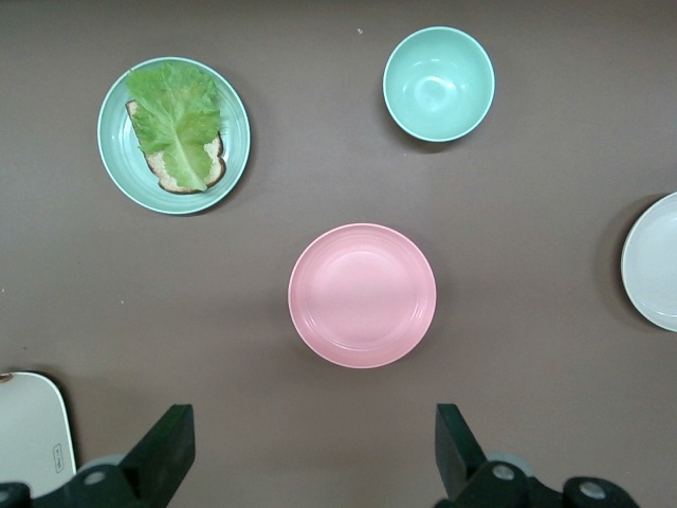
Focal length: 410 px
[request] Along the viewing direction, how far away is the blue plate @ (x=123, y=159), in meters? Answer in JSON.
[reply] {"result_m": 0.550}
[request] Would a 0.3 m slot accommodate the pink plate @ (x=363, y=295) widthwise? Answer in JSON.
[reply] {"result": true}
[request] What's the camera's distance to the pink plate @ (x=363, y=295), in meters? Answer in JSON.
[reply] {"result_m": 0.569}
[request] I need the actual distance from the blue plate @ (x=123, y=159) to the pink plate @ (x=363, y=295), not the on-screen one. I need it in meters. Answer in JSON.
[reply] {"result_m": 0.375}
